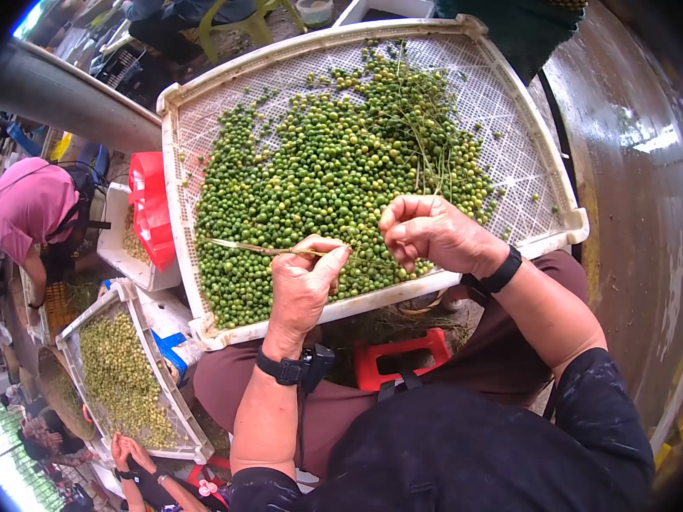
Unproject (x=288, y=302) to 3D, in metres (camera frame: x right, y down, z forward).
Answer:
(-0.057, 0.050, 0.279)

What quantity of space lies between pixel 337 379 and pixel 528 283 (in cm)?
72.9

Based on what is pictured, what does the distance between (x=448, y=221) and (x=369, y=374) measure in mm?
504

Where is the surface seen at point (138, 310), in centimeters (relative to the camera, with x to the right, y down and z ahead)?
(-58.6, 14.8, 57.4)

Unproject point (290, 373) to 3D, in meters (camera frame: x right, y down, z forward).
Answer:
(-0.063, 0.146, 0.298)

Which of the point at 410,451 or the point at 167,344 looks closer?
the point at 410,451

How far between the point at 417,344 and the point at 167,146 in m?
0.854

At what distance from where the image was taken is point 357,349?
31.91 inches

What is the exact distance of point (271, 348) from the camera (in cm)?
29.1

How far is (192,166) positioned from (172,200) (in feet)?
0.302

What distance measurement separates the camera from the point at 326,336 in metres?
0.831

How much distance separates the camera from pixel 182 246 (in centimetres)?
44.1

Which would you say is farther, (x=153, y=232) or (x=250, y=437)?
(x=153, y=232)

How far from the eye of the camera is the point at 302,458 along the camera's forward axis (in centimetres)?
35.2

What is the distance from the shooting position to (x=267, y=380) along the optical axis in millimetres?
290

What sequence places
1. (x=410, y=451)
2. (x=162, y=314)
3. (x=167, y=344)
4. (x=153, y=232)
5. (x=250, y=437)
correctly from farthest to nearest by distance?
(x=162, y=314) > (x=167, y=344) > (x=153, y=232) > (x=250, y=437) > (x=410, y=451)

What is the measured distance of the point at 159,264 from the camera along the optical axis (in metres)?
0.588

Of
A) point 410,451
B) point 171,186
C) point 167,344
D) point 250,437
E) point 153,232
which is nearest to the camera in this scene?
point 410,451

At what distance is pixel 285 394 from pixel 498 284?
0.311m

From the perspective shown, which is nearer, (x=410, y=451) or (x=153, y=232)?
(x=410, y=451)

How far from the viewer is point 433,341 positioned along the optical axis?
73.7cm

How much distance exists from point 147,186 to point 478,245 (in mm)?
700

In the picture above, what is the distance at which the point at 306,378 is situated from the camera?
33.5cm
